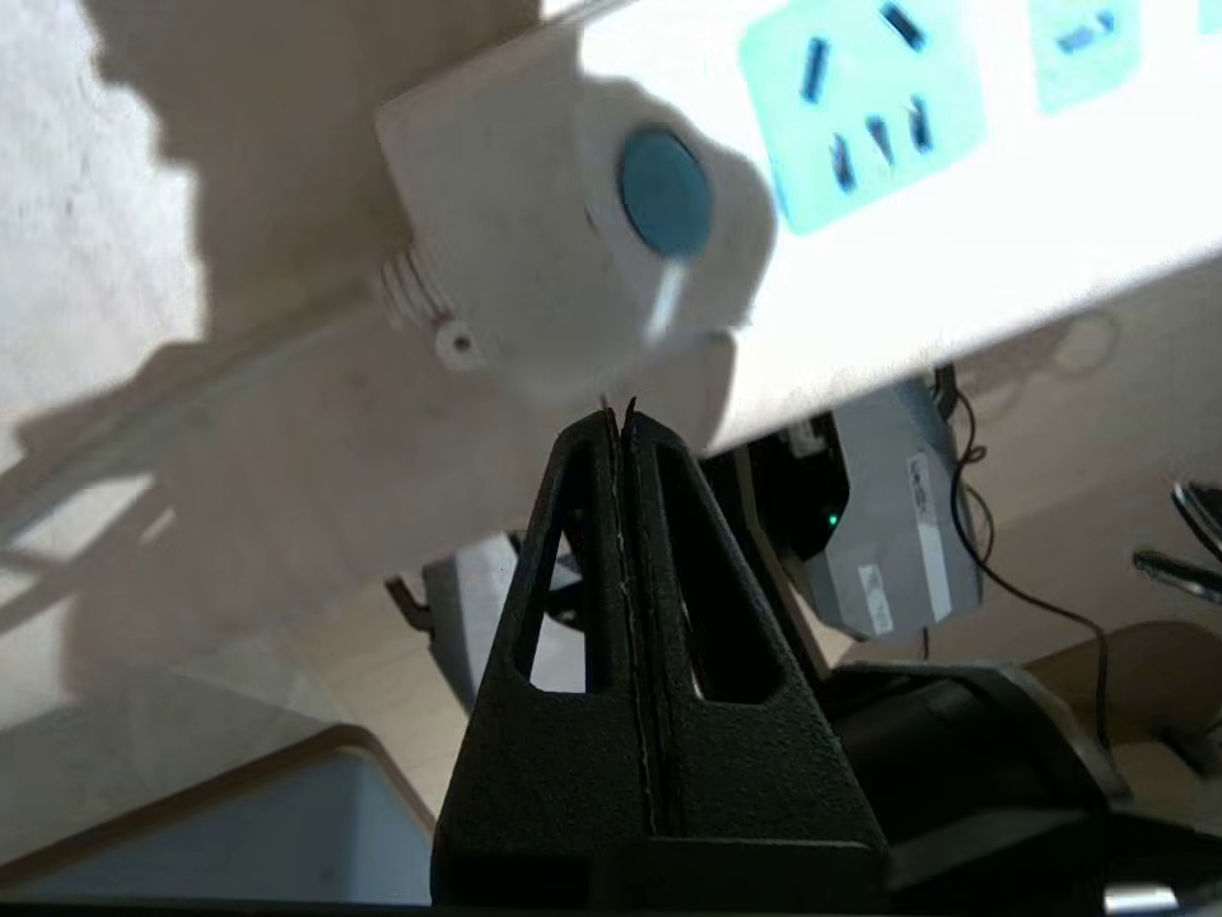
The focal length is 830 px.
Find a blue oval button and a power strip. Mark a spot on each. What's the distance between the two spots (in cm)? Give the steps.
Blue oval button: at (665, 192), depth ≈ 13.3 cm
Power strip: at (976, 241), depth ≈ 16.9 cm
Difference across the image ≈ 7.0 cm
Depth difference = 16.9 − 13.3 = 3.6 cm
Distance = √(difference across the image² + depth difference²) = √(7.0² + 3.6²) = 7.9 cm
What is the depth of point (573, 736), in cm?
8.0
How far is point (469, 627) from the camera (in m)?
0.818
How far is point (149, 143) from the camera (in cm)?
13.8
